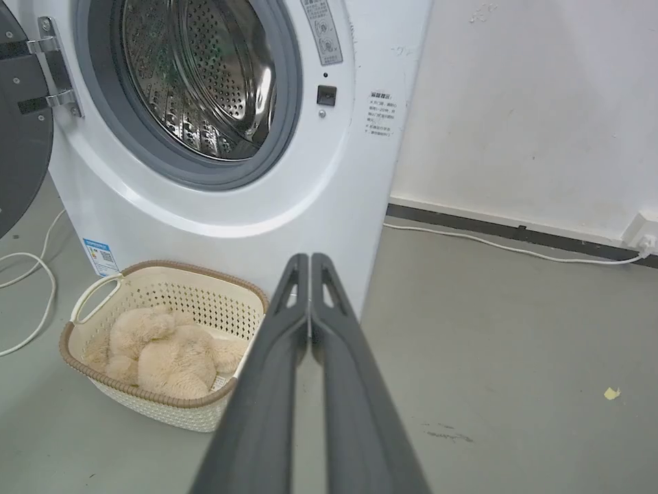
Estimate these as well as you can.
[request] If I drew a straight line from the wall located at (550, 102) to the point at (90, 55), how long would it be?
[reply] 93.1 centimeters
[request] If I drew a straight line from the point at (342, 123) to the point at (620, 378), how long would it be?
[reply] 75.4 centimeters
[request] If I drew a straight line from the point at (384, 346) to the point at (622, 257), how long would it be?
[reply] 76.9 centimeters
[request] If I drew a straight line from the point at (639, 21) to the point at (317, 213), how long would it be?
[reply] 78.7 centimeters
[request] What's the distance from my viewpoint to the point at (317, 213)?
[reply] 48.4 centimeters
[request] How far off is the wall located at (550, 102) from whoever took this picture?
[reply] 81.0 centimeters
